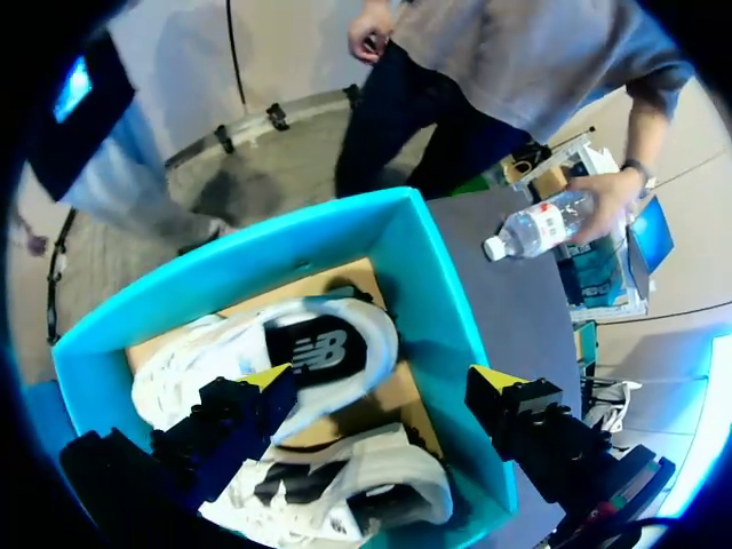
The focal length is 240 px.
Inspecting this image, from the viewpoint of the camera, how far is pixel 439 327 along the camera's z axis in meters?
0.160

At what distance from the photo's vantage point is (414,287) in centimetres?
17.7

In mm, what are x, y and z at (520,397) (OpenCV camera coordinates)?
(48, 40, 67)

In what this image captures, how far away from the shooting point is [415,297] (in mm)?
182

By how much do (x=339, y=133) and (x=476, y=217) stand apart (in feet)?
3.957

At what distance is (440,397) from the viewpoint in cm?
19.8

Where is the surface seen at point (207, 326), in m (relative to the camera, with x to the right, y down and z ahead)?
(-0.184, 0.048, 0.201)

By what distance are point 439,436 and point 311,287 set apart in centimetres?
22.6

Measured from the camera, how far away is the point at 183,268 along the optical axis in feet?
0.325

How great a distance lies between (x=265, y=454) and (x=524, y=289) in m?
0.405

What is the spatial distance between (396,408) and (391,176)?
3.642ft

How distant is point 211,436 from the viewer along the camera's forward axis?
0.147 feet

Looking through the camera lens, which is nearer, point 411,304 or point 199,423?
point 199,423

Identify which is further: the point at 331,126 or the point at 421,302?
the point at 331,126

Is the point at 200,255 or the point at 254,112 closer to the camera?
the point at 200,255

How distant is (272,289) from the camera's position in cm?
23.2

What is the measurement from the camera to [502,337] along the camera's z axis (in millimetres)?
301
